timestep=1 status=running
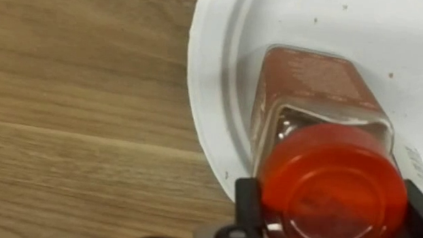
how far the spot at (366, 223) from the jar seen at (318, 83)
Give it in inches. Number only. 2.3
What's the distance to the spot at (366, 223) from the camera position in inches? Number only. 5.7
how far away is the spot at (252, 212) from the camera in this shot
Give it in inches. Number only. 5.4
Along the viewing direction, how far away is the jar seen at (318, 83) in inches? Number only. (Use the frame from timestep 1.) 7.2
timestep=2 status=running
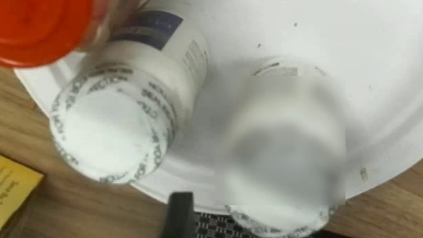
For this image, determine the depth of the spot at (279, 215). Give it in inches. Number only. 6.5
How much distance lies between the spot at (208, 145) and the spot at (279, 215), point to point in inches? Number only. 3.6
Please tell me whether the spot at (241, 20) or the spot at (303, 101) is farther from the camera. spot at (241, 20)
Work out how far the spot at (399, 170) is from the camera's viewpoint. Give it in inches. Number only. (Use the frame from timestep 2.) 9.0
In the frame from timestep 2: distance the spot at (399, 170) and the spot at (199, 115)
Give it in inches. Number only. 3.9
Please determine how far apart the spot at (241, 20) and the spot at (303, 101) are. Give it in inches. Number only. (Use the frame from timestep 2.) 2.5
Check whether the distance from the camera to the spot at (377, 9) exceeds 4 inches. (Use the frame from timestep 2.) Yes.
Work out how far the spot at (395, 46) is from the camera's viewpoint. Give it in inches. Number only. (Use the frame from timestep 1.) 9.1
